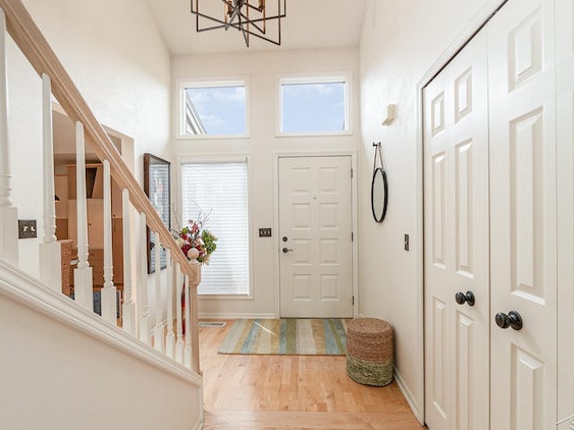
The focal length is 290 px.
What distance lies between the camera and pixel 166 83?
142 inches

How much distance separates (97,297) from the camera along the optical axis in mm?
3148

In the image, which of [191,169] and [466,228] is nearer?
[466,228]

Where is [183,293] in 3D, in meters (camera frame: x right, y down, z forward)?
(-1.19, 0.90, 3.37)

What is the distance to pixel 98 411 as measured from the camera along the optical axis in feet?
3.07

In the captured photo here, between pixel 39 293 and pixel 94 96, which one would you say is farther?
pixel 94 96

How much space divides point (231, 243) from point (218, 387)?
182cm

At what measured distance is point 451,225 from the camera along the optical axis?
4.88 ft

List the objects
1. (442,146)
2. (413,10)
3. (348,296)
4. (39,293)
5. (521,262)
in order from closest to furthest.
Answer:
(39,293) → (521,262) → (442,146) → (413,10) → (348,296)

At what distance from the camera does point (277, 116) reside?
367 cm

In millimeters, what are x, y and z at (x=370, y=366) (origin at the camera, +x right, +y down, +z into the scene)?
(638, 1153, 2231)

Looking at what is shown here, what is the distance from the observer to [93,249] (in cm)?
381

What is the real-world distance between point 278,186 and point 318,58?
167 cm

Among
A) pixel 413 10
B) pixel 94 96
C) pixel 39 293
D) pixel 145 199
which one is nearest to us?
pixel 39 293

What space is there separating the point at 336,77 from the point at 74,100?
3372mm

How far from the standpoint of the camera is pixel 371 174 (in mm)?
3097

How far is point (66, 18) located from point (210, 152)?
71.9 inches

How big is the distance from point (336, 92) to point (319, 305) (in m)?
2.72

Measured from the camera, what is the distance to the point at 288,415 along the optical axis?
193 cm

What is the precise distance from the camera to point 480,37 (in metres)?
1.24

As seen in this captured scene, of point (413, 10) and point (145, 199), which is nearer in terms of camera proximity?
point (145, 199)

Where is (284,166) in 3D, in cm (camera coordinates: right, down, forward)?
(-2, -61, 369)

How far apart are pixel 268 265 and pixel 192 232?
107 centimetres
